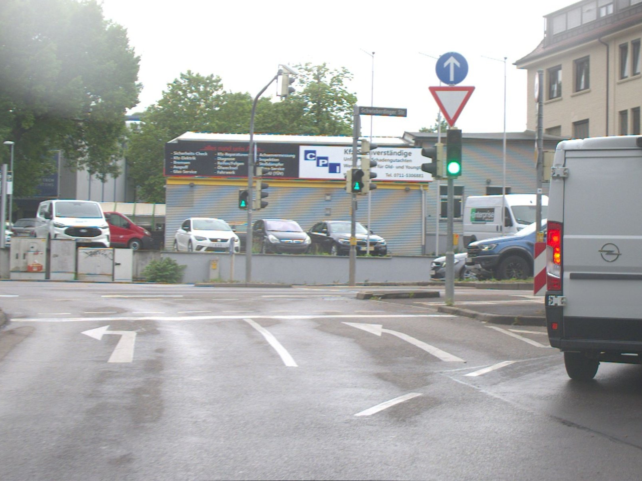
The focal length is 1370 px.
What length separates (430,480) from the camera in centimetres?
771

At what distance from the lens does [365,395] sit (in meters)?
11.0

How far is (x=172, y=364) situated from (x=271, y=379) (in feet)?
4.34

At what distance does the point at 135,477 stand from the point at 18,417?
2.09 meters

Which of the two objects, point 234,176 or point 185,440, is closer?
point 185,440

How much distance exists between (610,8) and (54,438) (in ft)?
204

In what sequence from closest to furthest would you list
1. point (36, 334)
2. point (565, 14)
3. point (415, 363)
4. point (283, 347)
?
point (415, 363), point (283, 347), point (36, 334), point (565, 14)

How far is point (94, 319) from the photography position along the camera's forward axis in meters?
18.7

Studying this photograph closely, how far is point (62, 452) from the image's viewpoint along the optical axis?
8.27 metres

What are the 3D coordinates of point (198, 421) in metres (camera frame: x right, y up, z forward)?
(-0.86, -1.27, 9.66)

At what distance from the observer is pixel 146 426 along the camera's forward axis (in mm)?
9302

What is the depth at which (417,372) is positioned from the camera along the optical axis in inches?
506

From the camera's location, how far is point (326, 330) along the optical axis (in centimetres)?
1719

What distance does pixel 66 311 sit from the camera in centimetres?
2027

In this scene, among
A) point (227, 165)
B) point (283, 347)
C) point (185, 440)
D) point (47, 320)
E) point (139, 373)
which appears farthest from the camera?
point (227, 165)

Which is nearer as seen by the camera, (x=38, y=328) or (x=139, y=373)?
(x=139, y=373)

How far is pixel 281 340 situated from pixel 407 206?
4895cm

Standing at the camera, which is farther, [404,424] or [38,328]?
[38,328]

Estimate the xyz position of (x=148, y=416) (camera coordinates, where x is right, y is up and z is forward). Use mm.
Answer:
(-1215, -1237, 9690)

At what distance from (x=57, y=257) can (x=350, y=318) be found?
26392 millimetres

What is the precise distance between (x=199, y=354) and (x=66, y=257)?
3096 cm

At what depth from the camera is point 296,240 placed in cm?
4730

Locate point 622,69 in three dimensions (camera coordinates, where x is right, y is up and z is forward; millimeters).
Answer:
(14379, 8085, 65712)
